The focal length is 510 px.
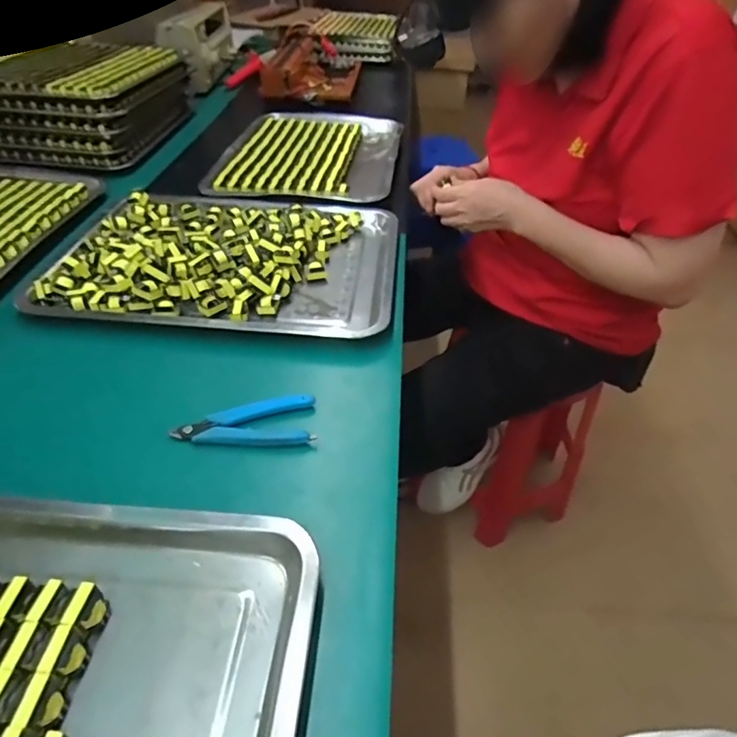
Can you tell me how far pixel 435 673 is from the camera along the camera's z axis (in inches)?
40.80

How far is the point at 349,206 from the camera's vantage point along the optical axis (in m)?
0.720

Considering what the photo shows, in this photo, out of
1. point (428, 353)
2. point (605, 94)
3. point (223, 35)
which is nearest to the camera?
point (605, 94)

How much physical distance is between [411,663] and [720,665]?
0.668 m

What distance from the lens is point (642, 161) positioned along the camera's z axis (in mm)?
612

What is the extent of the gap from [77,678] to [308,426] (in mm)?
224

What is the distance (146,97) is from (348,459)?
34.10 inches

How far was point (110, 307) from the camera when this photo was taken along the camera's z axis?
1.744 feet

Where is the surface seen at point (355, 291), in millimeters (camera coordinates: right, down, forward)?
(-16, -91, 597)

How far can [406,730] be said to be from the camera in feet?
3.069

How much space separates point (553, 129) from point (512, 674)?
3.641 feet

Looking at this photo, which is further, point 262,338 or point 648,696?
point 648,696

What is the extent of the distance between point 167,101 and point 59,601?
3.327 ft

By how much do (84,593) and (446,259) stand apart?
85.6 centimetres

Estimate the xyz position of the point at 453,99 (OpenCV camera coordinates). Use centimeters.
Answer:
(35.4, -112.5, 212.2)

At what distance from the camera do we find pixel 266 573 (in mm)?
327

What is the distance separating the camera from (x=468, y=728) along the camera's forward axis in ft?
3.247

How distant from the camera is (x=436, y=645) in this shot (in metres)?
1.070

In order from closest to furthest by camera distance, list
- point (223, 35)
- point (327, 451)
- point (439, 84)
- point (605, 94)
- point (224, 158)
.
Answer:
point (327, 451)
point (605, 94)
point (224, 158)
point (223, 35)
point (439, 84)

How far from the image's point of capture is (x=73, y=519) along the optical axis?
353mm

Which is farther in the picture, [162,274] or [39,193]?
[39,193]

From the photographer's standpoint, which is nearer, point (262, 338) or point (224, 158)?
point (262, 338)

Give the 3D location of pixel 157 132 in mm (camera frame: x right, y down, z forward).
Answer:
(-406, -455, 979)
